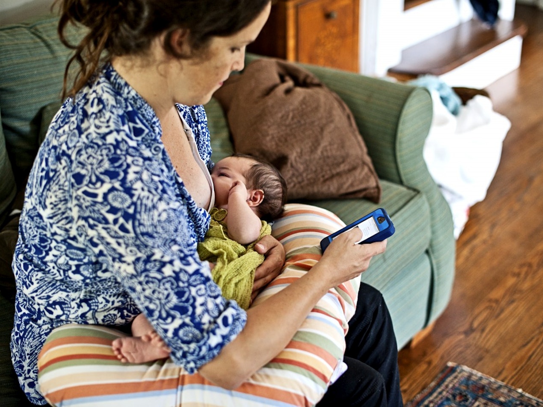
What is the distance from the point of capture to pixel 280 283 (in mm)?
1159

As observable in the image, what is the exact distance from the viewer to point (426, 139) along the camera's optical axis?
2209mm

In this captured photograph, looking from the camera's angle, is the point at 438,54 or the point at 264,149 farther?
the point at 438,54

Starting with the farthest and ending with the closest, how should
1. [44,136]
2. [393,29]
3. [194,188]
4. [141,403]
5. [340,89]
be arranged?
[393,29], [340,89], [44,136], [194,188], [141,403]

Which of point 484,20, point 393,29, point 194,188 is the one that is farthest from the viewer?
point 484,20

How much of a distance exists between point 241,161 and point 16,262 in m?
0.54

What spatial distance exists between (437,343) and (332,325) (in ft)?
3.07

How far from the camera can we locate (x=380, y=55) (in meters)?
3.30

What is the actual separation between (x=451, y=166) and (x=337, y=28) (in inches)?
38.0

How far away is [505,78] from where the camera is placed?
394 cm

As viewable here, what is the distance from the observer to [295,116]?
1.78 metres

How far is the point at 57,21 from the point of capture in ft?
5.63

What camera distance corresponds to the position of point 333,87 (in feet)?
6.40

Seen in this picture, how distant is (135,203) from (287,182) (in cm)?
84

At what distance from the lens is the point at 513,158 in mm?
2972

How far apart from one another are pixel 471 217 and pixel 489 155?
310mm

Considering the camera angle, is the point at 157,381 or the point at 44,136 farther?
the point at 44,136

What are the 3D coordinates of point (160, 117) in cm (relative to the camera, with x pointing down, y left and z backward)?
(-14, 18, -101)

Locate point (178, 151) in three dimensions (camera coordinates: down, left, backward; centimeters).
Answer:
(-10, 17, -119)

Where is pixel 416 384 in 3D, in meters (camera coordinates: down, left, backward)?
(0.50, -0.40, -1.76)

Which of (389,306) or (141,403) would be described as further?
(389,306)

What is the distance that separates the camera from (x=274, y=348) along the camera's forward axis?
98cm

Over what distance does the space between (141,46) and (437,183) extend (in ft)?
5.10
